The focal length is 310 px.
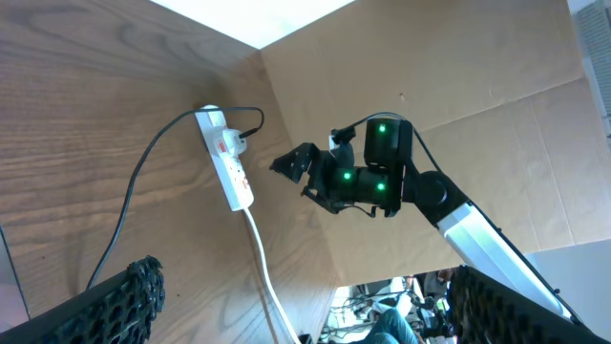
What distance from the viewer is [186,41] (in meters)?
0.627

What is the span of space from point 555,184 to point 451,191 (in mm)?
583

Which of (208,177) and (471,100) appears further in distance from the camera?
(471,100)

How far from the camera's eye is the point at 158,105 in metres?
0.500

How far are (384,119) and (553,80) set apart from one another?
0.598 m

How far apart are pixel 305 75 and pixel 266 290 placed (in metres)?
0.632

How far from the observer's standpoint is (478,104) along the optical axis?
0.811 m

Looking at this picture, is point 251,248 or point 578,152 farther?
point 578,152

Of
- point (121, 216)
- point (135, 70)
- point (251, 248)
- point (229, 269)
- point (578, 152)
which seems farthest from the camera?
point (578, 152)

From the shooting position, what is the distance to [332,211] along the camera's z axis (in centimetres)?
55.4

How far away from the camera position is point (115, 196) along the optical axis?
1.255ft

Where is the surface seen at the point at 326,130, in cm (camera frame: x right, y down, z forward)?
(5.7, -13.0, 95.9)

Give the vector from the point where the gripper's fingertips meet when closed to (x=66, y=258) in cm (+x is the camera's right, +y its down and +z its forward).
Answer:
(-24.5, 5.4, 21.7)

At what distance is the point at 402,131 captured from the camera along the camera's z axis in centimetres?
43.9

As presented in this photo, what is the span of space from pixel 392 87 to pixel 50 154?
2.562 feet

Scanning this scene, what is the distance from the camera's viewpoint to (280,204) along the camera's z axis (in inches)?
31.83

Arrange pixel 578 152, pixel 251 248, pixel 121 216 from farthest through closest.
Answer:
pixel 578 152 → pixel 251 248 → pixel 121 216

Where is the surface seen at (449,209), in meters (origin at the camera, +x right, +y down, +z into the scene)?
(0.184, 0.048, 0.402)

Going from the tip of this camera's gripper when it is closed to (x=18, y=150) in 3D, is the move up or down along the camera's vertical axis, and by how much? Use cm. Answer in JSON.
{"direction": "up", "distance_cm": 5.5}

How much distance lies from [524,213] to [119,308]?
3.169 ft

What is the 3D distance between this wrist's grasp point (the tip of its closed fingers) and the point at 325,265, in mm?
914

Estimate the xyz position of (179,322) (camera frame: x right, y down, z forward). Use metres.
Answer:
(-0.173, 0.201, 0.413)

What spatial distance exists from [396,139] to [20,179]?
43.2 centimetres

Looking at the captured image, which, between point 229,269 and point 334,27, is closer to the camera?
point 229,269

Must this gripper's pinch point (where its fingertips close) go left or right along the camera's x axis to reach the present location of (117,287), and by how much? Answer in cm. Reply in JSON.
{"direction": "left", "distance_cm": 4.7}

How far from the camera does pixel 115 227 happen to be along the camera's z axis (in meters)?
0.372

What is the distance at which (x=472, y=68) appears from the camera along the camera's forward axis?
2.634 ft
